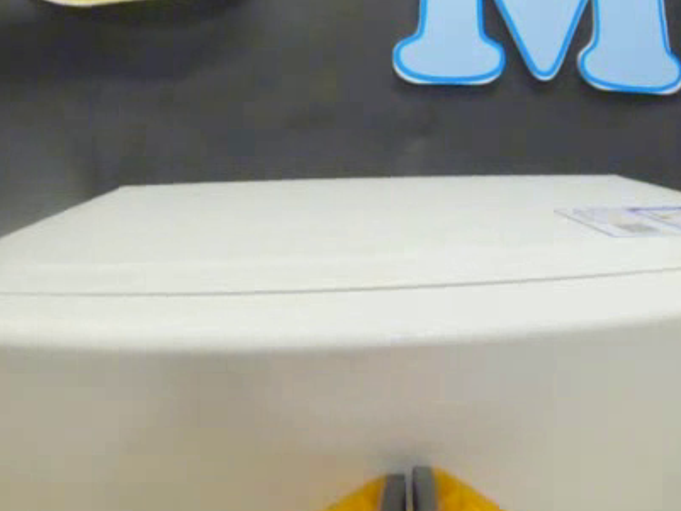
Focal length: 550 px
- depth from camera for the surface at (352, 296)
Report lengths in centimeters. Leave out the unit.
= 15.0
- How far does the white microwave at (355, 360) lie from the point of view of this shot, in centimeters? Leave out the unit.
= 13.1
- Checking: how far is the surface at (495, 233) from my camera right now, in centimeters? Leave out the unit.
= 21.9
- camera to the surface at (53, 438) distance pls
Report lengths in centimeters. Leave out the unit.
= 13.7
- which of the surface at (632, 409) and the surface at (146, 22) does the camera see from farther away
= surface at (146, 22)
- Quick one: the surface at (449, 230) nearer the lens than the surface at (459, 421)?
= No.
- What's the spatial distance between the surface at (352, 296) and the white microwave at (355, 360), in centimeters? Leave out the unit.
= 2.5
